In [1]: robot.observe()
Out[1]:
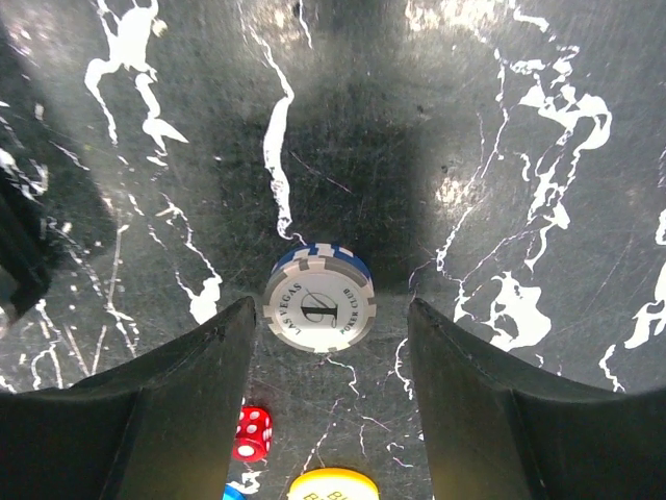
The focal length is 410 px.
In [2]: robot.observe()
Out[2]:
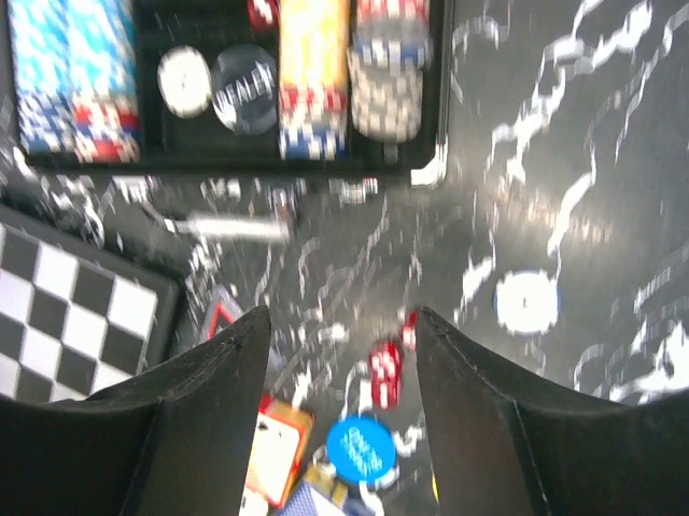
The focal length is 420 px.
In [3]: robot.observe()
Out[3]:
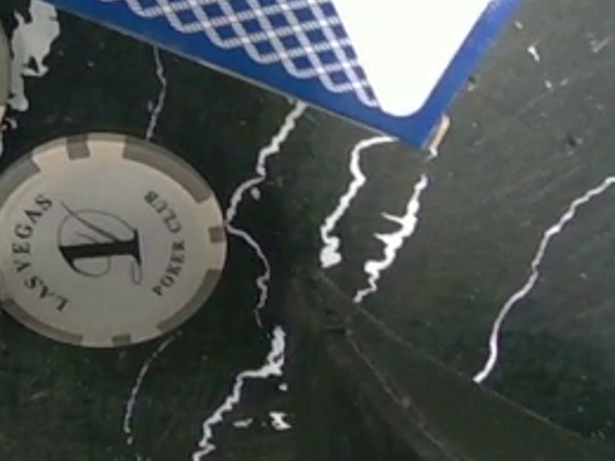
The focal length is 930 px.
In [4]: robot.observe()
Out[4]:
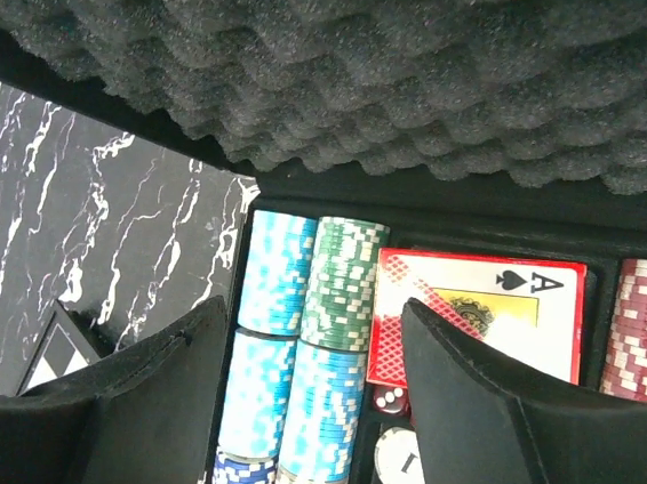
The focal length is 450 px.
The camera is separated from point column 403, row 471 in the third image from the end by 29.9 centimeters.
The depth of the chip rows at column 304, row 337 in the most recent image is 23.7 centimeters.
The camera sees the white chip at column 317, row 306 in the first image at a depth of 14.3 centimeters.
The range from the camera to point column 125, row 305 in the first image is 16.6 centimeters.
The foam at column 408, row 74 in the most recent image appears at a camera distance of 12.2 centimeters.
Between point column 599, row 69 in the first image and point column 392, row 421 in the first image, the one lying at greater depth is point column 392, row 421 in the first image.
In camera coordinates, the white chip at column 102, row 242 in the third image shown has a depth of 14.8 centimeters.
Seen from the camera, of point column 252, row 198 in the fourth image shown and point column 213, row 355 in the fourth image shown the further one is point column 252, row 198 in the fourth image shown.
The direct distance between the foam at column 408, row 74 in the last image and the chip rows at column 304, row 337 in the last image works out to 15.3 centimeters.
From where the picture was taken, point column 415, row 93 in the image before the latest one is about 12.0 centimeters away.
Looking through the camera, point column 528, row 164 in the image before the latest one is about 15.5 centimeters away.
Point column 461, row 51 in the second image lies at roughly 25.0 centimeters from the camera.
